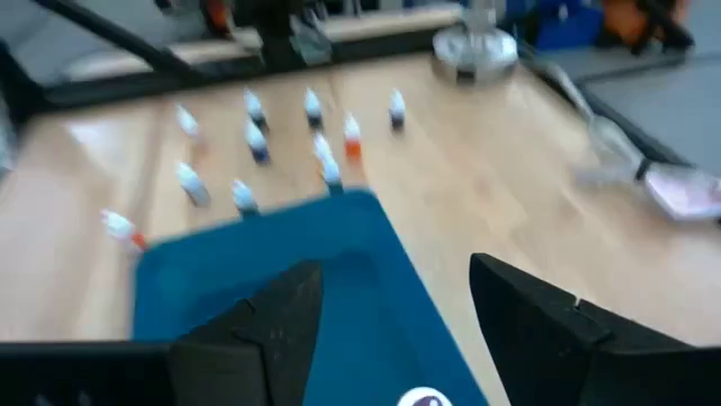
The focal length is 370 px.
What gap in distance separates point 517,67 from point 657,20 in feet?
7.635

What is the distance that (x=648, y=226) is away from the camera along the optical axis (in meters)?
0.346

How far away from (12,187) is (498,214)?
0.557m

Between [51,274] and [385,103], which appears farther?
[385,103]

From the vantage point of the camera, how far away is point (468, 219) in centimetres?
36.3

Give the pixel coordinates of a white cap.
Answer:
(423, 397)

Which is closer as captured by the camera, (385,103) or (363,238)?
(363,238)

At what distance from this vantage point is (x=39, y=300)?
1.056 ft

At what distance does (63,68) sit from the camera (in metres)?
0.599

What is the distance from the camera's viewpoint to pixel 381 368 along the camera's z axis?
10.54 inches

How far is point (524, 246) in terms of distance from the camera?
33.7 cm

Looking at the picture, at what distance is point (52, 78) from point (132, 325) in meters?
0.546

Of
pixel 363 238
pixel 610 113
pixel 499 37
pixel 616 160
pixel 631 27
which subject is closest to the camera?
pixel 363 238

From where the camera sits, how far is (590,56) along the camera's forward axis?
231.9cm

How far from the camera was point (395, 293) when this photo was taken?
0.306 m

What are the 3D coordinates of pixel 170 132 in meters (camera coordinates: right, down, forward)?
(-0.259, -0.097, 0.494)

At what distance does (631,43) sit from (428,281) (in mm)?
2778

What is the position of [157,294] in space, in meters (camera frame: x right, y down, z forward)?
(-0.154, 0.068, 0.274)
